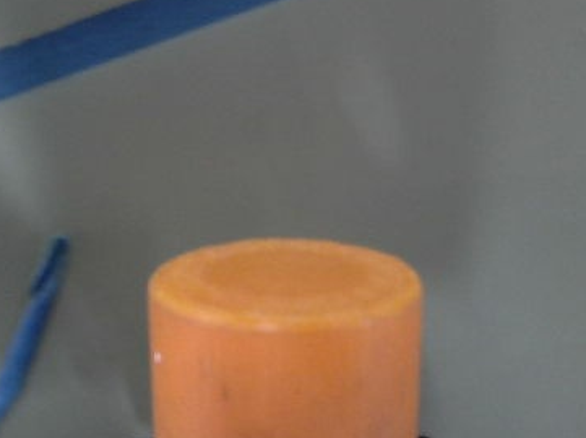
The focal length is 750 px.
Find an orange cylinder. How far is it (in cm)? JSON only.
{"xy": [286, 339], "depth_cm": 10.6}
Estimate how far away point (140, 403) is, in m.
0.208
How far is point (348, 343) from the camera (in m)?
0.108
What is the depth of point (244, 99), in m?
0.186
